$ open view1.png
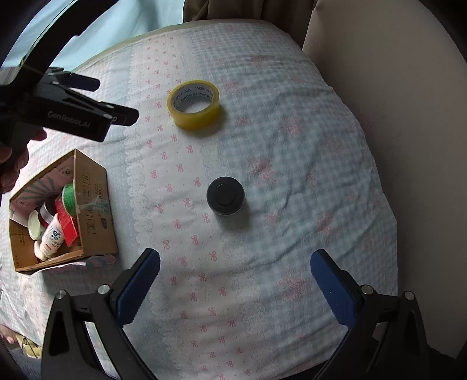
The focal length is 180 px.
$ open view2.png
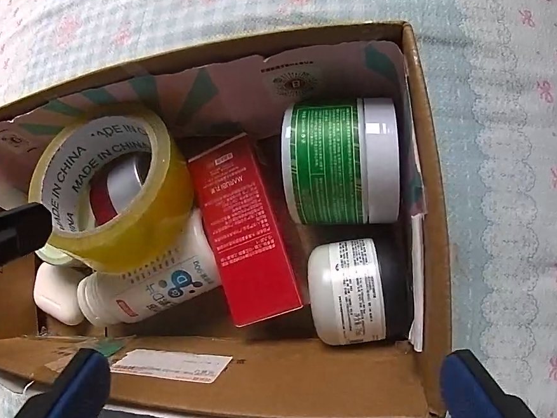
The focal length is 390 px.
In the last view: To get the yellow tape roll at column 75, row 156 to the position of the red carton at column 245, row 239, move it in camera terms 11 cm to the right, 5 cm down and 1 cm back.
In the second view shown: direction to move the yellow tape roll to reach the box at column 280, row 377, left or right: right
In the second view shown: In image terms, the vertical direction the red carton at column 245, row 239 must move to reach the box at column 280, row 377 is down.
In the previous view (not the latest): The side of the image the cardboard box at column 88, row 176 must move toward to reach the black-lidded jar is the right.
